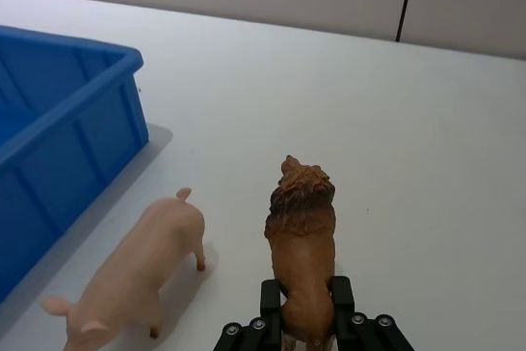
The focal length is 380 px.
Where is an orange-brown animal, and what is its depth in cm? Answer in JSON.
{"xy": [300, 229], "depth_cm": 16.4}
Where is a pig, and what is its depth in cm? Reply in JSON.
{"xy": [119, 296], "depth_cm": 16.2}
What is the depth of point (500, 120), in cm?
34.4
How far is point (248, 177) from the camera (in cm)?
28.1
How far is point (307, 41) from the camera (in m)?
0.45
